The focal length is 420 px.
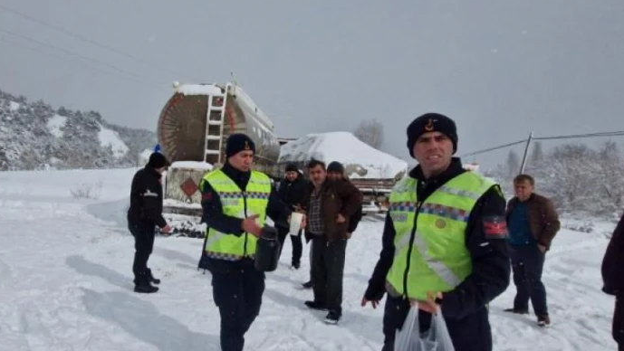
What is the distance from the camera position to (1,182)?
647 inches

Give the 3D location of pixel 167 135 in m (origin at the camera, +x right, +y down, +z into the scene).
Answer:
(-3.33, -0.92, 9.24)

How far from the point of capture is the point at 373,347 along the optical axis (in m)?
4.32

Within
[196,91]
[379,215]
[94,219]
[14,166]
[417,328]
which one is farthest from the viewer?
[14,166]

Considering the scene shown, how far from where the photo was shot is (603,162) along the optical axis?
5243 cm

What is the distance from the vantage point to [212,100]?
9170 millimetres

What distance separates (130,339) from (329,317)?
225 cm

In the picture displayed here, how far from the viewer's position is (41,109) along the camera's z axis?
57.3m

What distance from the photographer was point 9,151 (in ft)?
111

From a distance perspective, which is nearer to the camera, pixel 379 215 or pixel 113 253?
pixel 113 253

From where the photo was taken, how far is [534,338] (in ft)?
16.8

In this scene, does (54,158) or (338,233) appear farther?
(54,158)

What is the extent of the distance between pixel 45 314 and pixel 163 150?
18.7 feet

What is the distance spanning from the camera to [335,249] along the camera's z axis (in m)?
5.10

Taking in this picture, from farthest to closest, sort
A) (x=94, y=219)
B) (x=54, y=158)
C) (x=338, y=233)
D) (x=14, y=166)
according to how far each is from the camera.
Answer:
1. (x=54, y=158)
2. (x=14, y=166)
3. (x=94, y=219)
4. (x=338, y=233)

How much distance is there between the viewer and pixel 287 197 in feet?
24.7

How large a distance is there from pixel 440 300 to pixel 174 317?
11.4 ft

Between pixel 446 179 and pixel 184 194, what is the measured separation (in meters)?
7.20

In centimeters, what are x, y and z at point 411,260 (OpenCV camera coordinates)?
(52, 47, 237)

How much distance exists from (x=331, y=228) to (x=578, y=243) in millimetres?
11773

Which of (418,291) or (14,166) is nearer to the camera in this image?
(418,291)

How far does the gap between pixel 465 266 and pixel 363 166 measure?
45.0ft

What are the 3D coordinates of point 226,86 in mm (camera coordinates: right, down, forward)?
(-1928, -1973, 9247)
